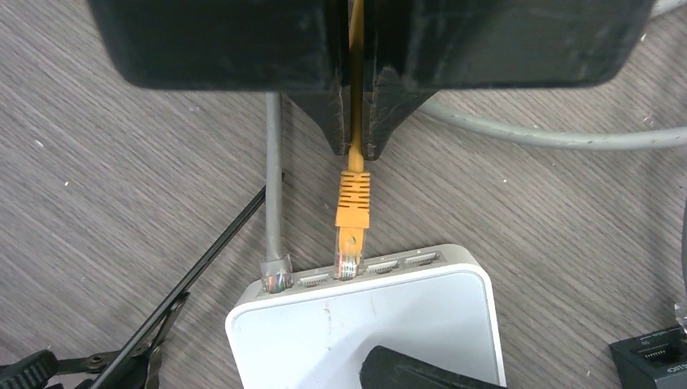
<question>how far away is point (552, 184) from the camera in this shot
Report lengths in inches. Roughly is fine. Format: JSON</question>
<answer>{"value_in": 6}</answer>
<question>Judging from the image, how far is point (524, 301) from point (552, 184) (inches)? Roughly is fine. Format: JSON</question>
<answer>{"value_in": 2}</answer>
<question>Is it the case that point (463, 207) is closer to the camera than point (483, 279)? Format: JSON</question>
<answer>{"value": false}</answer>
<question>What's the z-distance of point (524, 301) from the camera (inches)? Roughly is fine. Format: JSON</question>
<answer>{"value_in": 6}</answer>
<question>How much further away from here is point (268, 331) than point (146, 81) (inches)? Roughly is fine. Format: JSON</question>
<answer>{"value_in": 4}</answer>
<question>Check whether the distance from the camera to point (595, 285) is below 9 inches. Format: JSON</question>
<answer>{"value": true}</answer>
